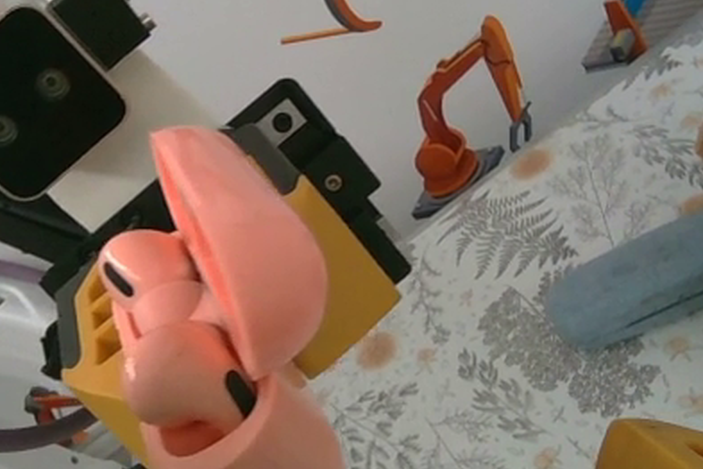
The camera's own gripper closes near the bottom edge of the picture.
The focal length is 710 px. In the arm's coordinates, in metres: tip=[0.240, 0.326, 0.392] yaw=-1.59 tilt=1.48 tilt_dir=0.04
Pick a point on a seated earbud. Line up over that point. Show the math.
Seated earbud: pixel (185, 378)
Going straight down, the gripper lands at: (269, 456)
Error right in the image ≈ -0.006 m
Error up in the image ≈ 0.008 m
Image right, in the arm's axes = (cos(yaw), sin(yaw)) = (cos(-1.59), sin(-1.59)) = (-0.019, -1.000)
Image up, in the arm's axes = (-sin(yaw), cos(yaw)) = (1.000, -0.019)
Move = error right × image right + error up × image up = -0.006 × (-0.019, -1.000) + 0.008 × (1.000, -0.019) = (0.008, 0.006) m
Target = tip + move = (0.240, 0.326) + (0.008, 0.006) = (0.248, 0.332) m
Distance to move = √(0.008² + 0.006²) = 0.010 m
Lined up already (within 0.02 m)? 0.010 < 0.02, so yes
